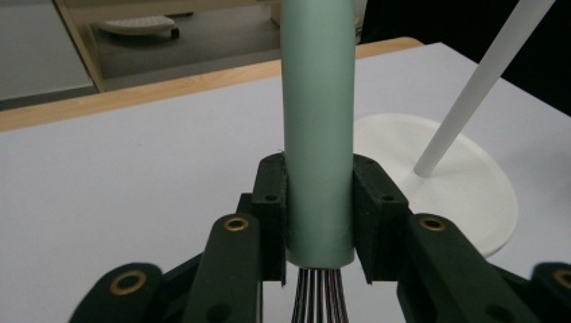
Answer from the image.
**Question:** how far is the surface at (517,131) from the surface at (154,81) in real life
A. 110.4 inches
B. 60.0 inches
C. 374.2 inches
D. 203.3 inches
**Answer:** B

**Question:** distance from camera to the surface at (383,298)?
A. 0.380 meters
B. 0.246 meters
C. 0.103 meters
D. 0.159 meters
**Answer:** B

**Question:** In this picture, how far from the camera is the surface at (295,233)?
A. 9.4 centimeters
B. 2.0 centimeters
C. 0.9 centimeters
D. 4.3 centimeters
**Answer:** A

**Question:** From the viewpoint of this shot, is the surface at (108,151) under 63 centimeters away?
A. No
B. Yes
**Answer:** B

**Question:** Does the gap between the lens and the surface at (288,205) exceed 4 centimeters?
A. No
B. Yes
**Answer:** B

